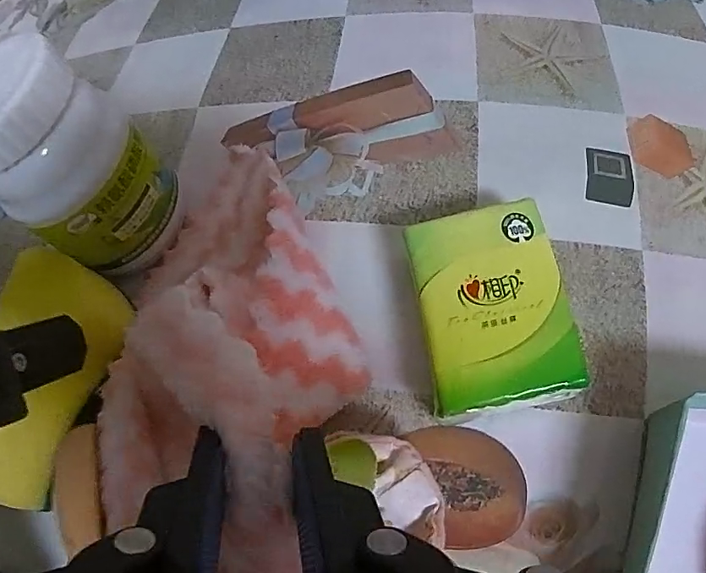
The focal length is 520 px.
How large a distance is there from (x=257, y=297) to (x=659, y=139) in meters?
0.180

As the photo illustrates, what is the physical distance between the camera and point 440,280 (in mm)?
161

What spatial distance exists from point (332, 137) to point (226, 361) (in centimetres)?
12.1

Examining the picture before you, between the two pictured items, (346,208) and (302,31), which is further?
(302,31)

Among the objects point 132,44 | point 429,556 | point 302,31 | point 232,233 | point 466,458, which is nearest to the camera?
point 429,556

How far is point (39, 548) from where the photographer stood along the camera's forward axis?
168mm

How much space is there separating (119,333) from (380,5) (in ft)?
0.688

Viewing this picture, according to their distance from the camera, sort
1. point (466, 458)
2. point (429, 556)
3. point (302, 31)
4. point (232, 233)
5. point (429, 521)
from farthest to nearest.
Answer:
point (302, 31)
point (232, 233)
point (466, 458)
point (429, 521)
point (429, 556)

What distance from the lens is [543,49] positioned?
0.218 metres

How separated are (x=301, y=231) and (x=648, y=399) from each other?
13.5 cm

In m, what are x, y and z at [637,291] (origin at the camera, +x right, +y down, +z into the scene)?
(0.105, 0.001, 0.171)

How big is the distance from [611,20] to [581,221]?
125mm

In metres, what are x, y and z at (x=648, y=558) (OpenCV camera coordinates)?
(0.084, 0.070, 0.110)

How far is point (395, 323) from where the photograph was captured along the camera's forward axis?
0.601 feet

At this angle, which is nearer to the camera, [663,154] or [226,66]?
[663,154]

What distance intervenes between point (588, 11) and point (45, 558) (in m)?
0.362

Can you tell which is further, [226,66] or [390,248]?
[226,66]

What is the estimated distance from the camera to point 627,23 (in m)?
0.217

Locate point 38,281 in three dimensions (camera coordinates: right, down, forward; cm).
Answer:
(-11.1, -0.3, 16.0)

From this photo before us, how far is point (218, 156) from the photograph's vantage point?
0.227 m

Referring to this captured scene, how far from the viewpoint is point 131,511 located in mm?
120

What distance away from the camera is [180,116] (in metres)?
0.244

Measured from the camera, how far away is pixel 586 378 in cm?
14.3
